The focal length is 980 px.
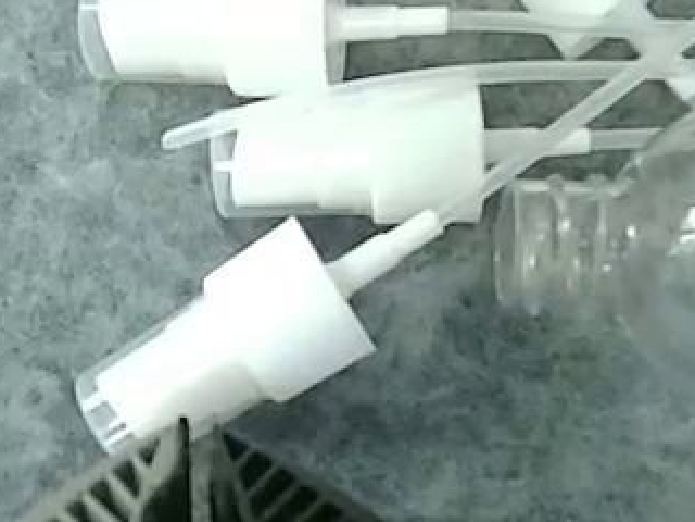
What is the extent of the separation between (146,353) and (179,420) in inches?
0.47

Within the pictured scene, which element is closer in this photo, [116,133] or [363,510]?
[363,510]

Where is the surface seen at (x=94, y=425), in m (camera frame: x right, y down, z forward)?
(-0.037, 0.024, 0.139)

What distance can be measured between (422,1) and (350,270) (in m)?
0.05

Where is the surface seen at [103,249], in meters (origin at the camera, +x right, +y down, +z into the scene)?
(-0.038, -0.002, 0.151)

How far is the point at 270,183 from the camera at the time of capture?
0.14 meters

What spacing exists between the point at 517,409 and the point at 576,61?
5.4cm

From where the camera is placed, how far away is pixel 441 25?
149 mm

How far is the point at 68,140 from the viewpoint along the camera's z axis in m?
0.15

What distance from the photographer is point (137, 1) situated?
14.7 cm

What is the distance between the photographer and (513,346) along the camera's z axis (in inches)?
5.83

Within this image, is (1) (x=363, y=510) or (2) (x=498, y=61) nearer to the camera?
(1) (x=363, y=510)

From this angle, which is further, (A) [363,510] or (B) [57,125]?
(B) [57,125]

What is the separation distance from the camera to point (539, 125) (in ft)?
0.51

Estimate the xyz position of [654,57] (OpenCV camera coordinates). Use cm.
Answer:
(4.7, -3.1, 15.5)

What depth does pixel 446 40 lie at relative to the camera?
155 mm

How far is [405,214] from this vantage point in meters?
0.14

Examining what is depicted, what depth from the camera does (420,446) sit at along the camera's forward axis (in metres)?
0.14

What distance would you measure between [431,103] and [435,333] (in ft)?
0.11

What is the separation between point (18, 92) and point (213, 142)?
3.4 cm
